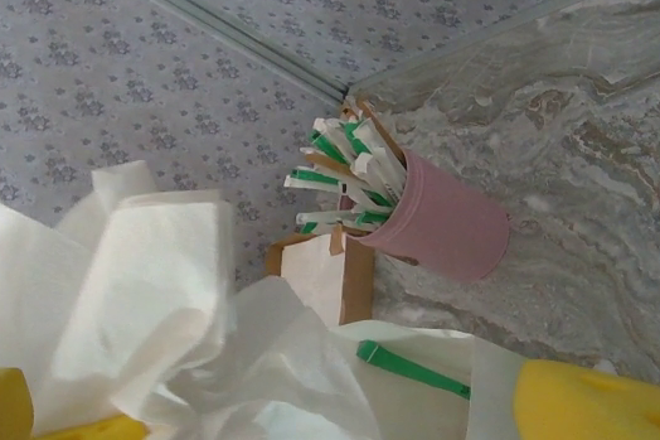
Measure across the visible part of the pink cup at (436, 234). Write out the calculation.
Actual size ≈ 9.6 cm
Endpoints: (421, 263), (464, 184)
Size in the image = √((464 − 421)² + (263 − 184)²) = 90 px
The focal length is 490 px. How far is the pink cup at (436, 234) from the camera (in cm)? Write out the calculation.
Depth = focal length × actual size / size in the image = 490 × 9.6 / 90 = 52.3 cm
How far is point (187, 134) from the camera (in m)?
0.866
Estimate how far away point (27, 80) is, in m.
0.750
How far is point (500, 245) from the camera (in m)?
0.527
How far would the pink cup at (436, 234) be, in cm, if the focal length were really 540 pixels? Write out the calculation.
Depth = focal length × actual size / size in the image = 540 × 9.6 / 90 = 57.6 cm
